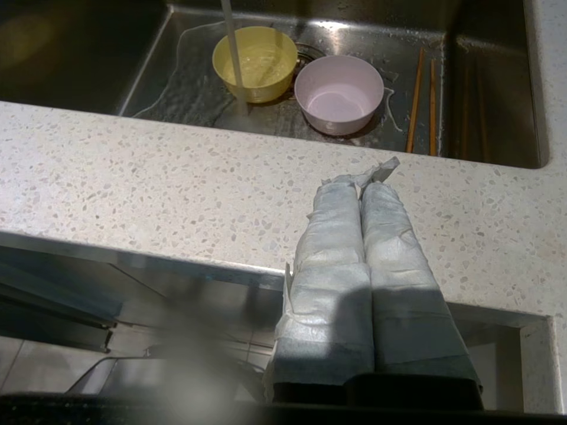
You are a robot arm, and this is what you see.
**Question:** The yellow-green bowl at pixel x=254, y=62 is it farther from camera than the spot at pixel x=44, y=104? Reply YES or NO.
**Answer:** YES

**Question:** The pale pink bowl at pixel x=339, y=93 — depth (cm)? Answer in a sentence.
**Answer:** Relative to the camera, the pale pink bowl at pixel x=339, y=93 sits at a depth of 57.4 cm.

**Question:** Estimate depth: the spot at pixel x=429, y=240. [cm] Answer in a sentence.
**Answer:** The spot at pixel x=429, y=240 lies at roughly 22.7 cm from the camera.

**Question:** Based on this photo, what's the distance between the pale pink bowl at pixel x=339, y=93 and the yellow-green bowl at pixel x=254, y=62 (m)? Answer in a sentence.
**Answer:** The vector from the pale pink bowl at pixel x=339, y=93 to the yellow-green bowl at pixel x=254, y=62 has a length of 0.140 m.

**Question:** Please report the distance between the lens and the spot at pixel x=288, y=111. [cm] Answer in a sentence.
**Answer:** In this image, the depth of the spot at pixel x=288, y=111 is roughly 56.9 cm.

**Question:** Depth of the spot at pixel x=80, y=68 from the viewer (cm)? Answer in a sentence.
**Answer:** The spot at pixel x=80, y=68 lies at roughly 51.9 cm from the camera.

